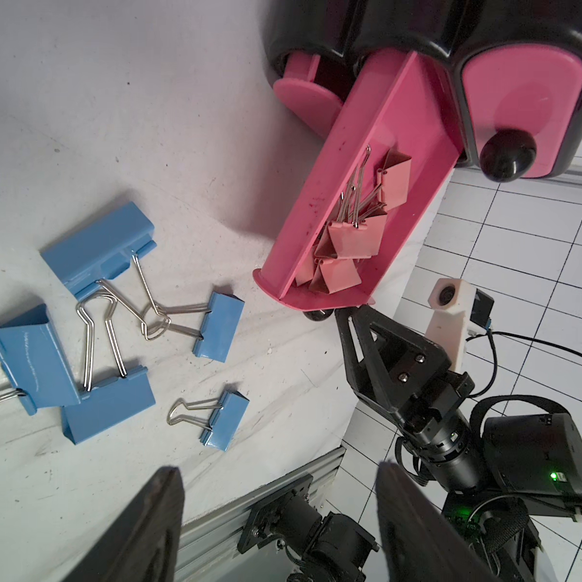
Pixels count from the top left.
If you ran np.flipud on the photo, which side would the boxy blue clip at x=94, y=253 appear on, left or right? left
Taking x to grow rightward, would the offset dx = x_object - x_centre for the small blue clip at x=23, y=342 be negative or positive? negative
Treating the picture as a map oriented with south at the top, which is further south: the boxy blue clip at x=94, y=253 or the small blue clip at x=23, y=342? the boxy blue clip
